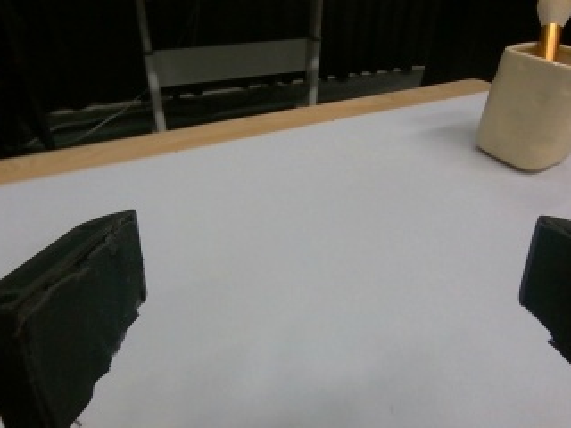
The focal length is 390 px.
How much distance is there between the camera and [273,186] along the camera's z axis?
0.369 metres

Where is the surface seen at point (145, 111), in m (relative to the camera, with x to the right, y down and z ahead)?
(-0.756, -0.555, 2.112)

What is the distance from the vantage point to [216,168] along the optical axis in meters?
0.393

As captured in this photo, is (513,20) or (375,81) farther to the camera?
(375,81)

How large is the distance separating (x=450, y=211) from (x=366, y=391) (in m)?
0.199

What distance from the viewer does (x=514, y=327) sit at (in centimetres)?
24.3

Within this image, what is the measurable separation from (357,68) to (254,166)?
2.459 metres

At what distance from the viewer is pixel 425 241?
0.310 metres

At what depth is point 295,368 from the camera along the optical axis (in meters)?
0.218

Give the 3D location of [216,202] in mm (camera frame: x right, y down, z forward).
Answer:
(-61, -10, 345)

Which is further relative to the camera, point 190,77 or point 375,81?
point 375,81

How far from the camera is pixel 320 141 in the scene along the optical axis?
0.449 meters

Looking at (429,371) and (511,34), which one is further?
(511,34)

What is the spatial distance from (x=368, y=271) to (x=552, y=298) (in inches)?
7.89

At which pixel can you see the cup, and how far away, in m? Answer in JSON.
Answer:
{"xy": [545, 107], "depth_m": 0.359}

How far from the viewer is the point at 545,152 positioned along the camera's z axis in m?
0.382

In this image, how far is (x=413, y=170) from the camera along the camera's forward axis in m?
0.402

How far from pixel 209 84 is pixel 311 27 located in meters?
0.757
